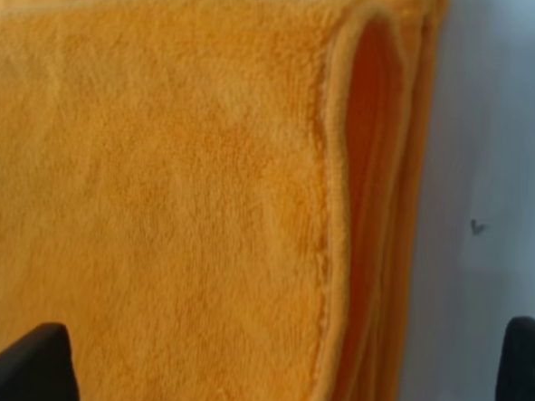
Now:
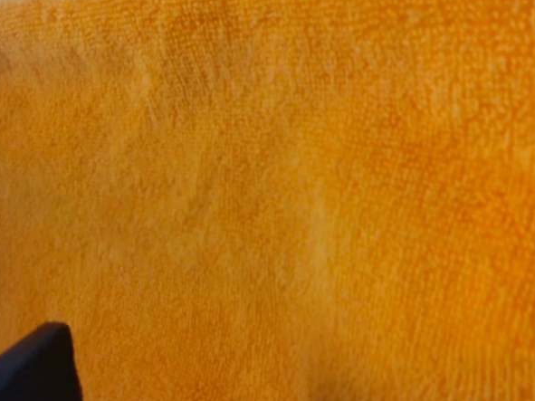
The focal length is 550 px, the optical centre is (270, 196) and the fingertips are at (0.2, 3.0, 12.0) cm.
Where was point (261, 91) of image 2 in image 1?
[127, 93]
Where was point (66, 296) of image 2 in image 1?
[10, 256]
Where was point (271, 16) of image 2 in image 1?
[122, 40]
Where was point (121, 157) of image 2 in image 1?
[42, 143]
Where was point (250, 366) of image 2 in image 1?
[130, 301]
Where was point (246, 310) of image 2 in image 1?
[128, 260]
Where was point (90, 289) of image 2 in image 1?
[27, 250]
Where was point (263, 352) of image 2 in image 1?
[138, 290]
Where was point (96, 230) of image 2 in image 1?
[29, 203]
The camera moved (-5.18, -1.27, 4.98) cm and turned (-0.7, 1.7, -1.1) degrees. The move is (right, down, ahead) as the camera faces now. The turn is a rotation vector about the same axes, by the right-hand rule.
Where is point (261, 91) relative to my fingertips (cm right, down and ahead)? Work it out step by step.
Same point in image 1: (127, 93)
Lens distortion: small
Corrected for the turn = (127, 93) rotated by (0.7, -1.7, 1.1) degrees = (111, 82)
Parallax in x = 111 - 261 = -150 px
Pixels from centre = 111 - 270 = -159 px
Depth = (focal length * move right - pixels from centre * move ahead) / parallax = (550 * (-5.18) - (-159) * 4.98) / (-150) = (-2849 - (-791.82)) / (-150) = -2057.18 / (-150) = 13.7 cm
Right of the camera = (x - centre x) * depth / focal length = (261 - 270) * 13.7 / 550 = -0.2 cm
Down from the camera = (y - centre y) * depth / focal length = (91 - 196) * 13.7 / 550 = -2.6 cm
From the fingertips = (right, down, depth) - fingertips = (-0.2, -2.6, 13.7) - (0.2, 3.0, 12.0) = (-0.4, -5.6, 1.7) cm
Is that point where the fingertips would close? no
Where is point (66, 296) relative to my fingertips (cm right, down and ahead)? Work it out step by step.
Same point in image 1: (10, 256)
Lens distortion: small
Corrected for the turn = (10, 256) rotated by (0.7, -1.7, 1.1) degrees = (-11, 245)
Parallax in x = -11 - 66 = -77 px
Pixels from centre = -11 - 270 = -281 px
Depth = (focal length * move right - pixels from centre * move ahead) / parallax = (550 * (-5.18) - (-281) * 4.98) / (-77) = (-2849 - (-1399.38)) / (-77) = -1449.62 / (-77) = 18.8 cm
Right of the camera = (x - centre x) * depth / focal length = (66 - 270) * 18.8 / 550 = -7.0 cm
Down from the camera = (y - centre y) * depth / focal length = (296 - 196) * 18.8 / 550 = 3.4 cm
From the fingertips = (right, down, depth) - fingertips = (-7.0, 3.4, 18.8) - (0.2, 3.0, 12.0) = (-7.2, 0.4, 6.8) cm
Is that point where the fingertips would close? no
